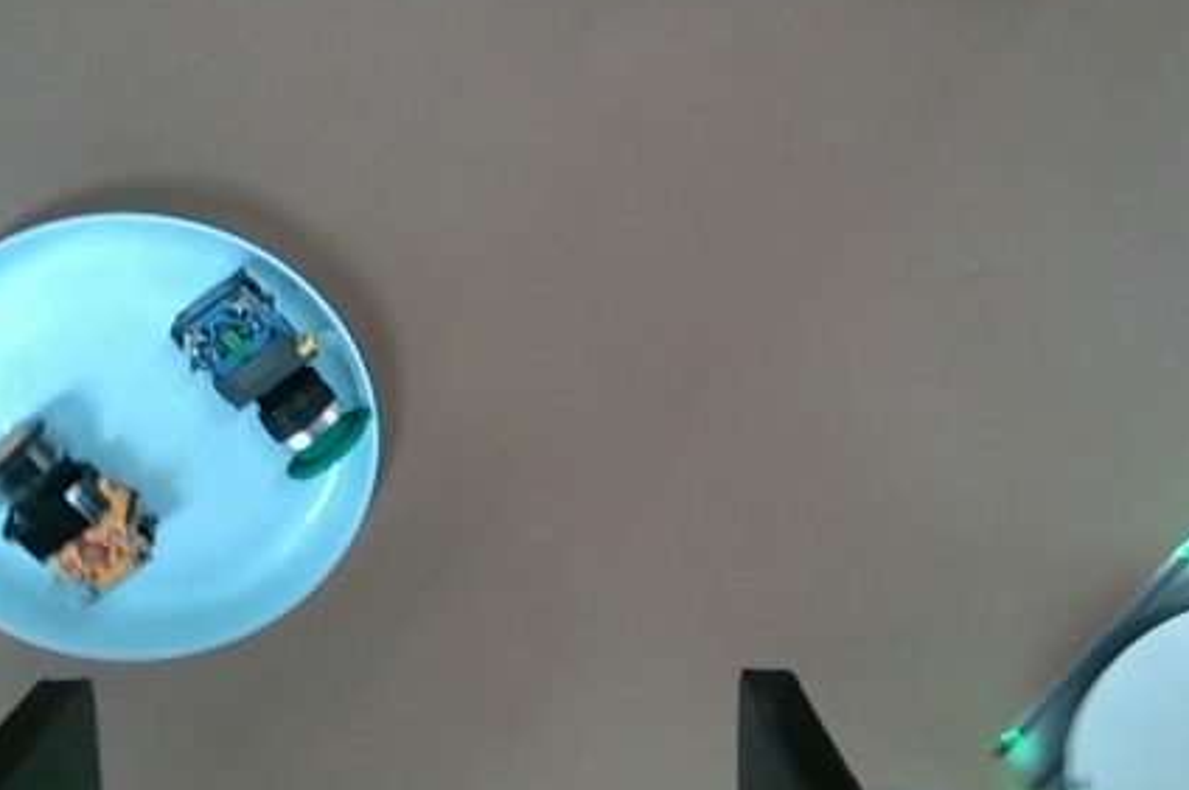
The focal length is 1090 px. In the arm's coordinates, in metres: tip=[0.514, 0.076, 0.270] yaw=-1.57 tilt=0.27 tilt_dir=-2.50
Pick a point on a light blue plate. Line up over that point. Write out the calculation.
Light blue plate: pixel (46, 326)
Where the gripper would land: (349, 240)
Error right in the image ≈ -0.117 m
Error up in the image ≈ -0.026 m
Image right, in the arm's axes = (cos(yaw), sin(yaw)) = (cos(-1.57), sin(-1.57)) = (0.001, -1.000)
Image up, in the arm's axes = (-sin(yaw), cos(yaw)) = (1.000, 0.001)
Move = error right × image right + error up × image up = -0.117 × (0.001, -1.000) + (-0.026) × (1.000, 0.001) = (-0.026, 0.117) m
Goal = tip + move = (0.514, 0.076) + (-0.026, 0.117) = (0.488, 0.193) m
Distance to move = √((-0.026)² + 0.117²) = 0.120 m
Lined up before moving (within 0.02 m)? 0.120 ≥ 0.02, so no
